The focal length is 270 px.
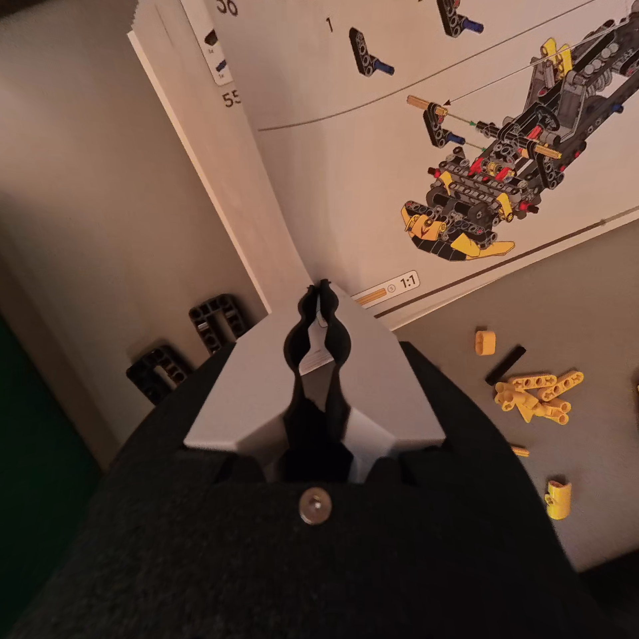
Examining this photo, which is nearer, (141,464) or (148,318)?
(141,464)

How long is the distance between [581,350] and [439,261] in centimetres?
11.8

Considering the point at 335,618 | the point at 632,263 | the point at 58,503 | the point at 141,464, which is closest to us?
the point at 335,618

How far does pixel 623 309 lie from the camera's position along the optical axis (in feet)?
0.579

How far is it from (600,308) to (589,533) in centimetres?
16.7

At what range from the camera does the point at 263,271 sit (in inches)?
5.85

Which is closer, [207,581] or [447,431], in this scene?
[207,581]

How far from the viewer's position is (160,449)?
6.3 centimetres

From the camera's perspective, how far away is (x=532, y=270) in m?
0.167

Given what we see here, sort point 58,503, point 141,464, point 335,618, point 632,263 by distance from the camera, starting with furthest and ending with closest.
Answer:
point 632,263
point 58,503
point 141,464
point 335,618

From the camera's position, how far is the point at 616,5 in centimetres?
13.1

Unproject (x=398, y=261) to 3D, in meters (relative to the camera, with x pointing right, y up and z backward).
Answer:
(0.046, 0.034, -0.155)

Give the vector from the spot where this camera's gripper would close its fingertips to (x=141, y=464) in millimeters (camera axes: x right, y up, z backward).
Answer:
(-40, -47, 93)

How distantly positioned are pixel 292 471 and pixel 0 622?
0.116 meters

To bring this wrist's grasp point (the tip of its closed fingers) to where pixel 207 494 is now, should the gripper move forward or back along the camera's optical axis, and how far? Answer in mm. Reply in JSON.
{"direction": "back", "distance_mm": 101}

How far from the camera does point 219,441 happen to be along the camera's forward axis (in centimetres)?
6.4

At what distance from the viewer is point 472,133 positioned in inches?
5.76

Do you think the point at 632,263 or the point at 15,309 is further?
the point at 632,263

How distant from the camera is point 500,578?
4.2 cm

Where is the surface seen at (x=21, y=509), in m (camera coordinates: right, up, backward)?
(-0.119, -0.076, -0.107)

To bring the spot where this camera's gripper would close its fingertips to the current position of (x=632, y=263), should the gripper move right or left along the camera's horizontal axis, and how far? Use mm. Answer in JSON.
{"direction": "right", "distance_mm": 202}

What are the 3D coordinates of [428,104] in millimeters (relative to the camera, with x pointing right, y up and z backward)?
(58, 115, -143)

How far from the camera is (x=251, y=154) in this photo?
14.0cm

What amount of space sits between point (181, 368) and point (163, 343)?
1.8 centimetres

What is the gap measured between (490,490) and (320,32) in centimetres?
19.9

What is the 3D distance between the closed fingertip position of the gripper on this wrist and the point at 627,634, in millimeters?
314

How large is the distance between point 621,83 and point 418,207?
0.119 meters
